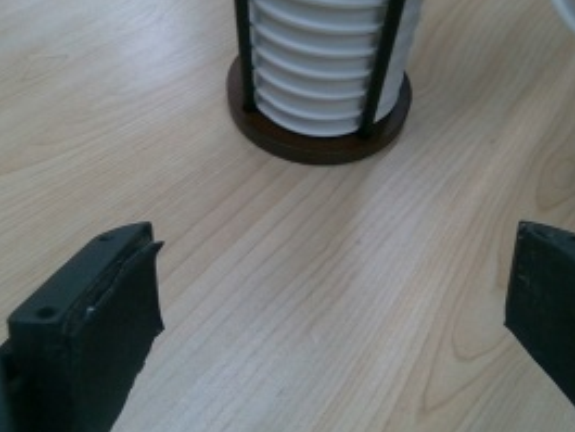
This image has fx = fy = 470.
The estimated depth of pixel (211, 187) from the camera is 243 millimeters.
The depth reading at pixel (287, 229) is 231 millimeters.
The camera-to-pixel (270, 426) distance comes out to 181 millimeters.
